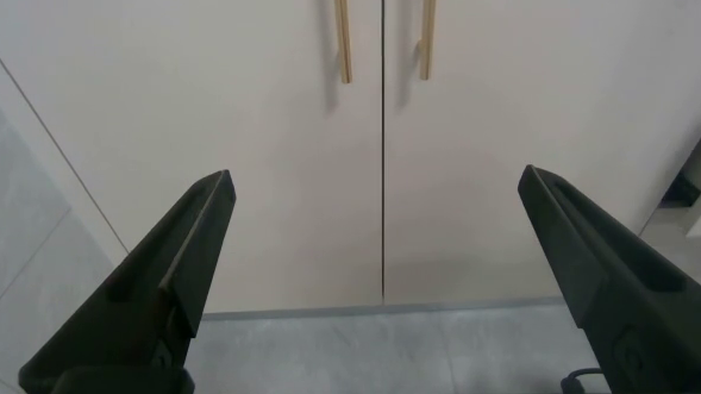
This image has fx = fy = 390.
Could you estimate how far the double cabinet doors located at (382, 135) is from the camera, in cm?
51.8 centimetres.
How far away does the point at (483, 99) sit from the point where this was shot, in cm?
The depth is 48.7 centimetres.
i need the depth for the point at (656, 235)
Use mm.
I'd estimate 623 millimetres.
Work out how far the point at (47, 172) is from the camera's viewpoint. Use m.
Its depth is about 0.512 metres.
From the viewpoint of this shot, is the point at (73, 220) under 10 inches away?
no
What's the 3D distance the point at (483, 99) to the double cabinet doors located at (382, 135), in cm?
roughly 13.5 centimetres
